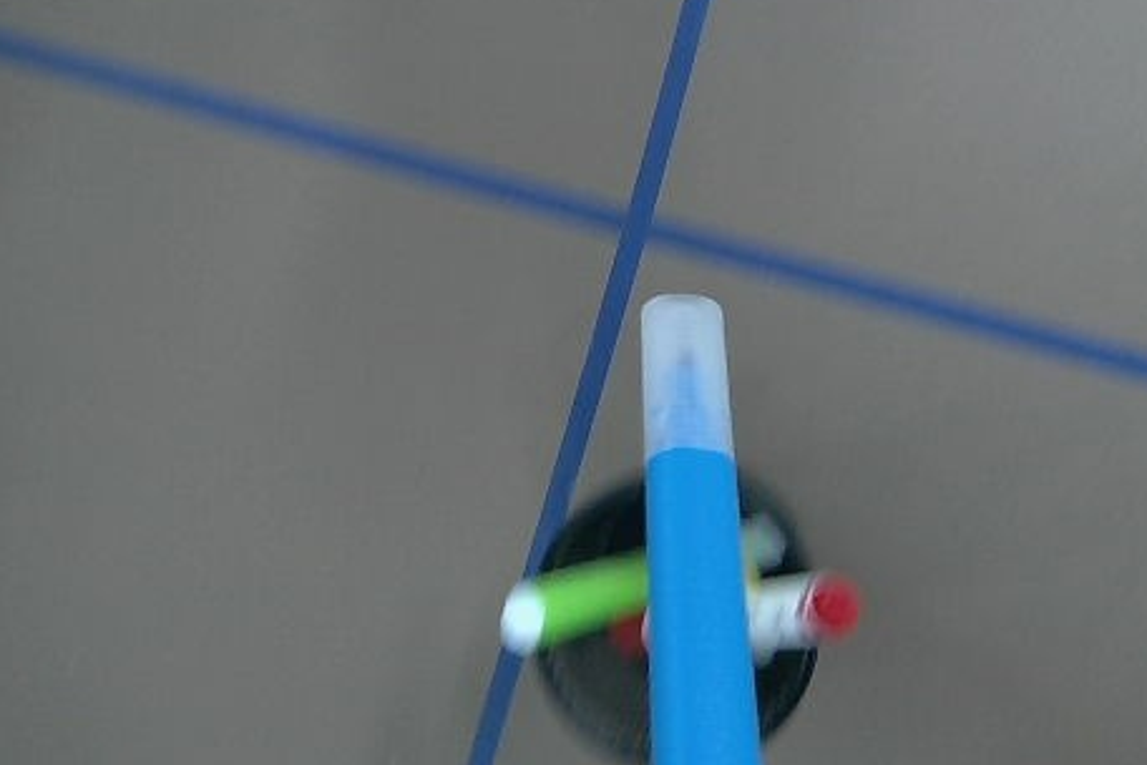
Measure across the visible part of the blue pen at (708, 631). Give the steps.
Real span ≈ 1.5 cm
Endpoints: (649, 636), (744, 629)
Apparent span = √((744 − 649)² + (636 − 629)²) = 95 px
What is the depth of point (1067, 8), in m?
0.440
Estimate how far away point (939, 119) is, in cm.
44.6
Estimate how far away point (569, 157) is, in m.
0.466
